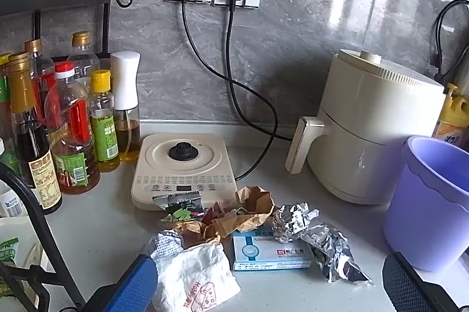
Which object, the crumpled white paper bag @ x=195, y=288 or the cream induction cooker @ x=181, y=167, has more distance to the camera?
That's the cream induction cooker.
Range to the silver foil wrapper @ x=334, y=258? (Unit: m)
The camera is 0.346 m from the silver foil wrapper @ x=334, y=258.
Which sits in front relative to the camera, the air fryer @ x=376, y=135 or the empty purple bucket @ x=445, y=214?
The empty purple bucket, by the look of it.
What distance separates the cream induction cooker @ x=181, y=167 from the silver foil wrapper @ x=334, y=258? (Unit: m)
About 0.299 m, straight-line.
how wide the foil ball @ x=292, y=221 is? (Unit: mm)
I'd estimate 55 mm.
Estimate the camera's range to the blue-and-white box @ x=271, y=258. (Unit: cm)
Around 36.0 cm.
